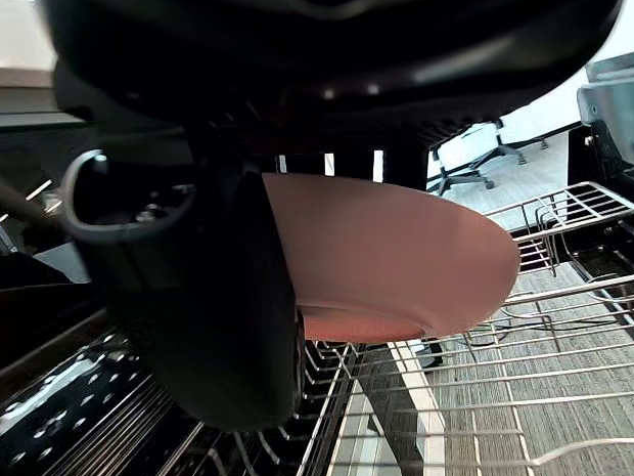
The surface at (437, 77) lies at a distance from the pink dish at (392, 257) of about 5 cm.
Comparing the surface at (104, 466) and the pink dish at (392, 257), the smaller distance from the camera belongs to the pink dish at (392, 257).
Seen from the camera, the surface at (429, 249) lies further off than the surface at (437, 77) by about 4 cm.
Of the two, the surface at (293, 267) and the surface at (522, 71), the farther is the surface at (293, 267).
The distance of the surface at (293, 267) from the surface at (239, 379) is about 3 cm.
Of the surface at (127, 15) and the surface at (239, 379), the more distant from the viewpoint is the surface at (239, 379).
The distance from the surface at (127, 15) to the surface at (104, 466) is 23 cm.
